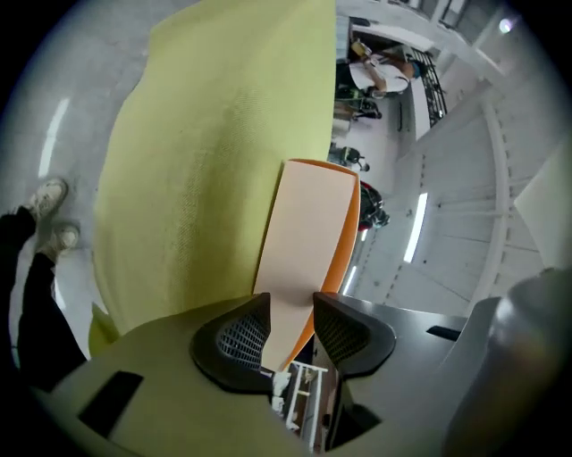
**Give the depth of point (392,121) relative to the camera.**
Estimated at 293.7 centimeters.

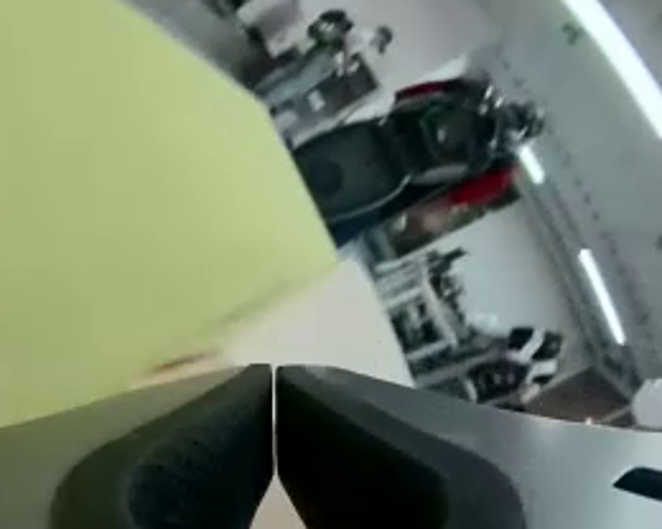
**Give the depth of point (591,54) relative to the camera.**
Estimated at 250.8 centimeters.

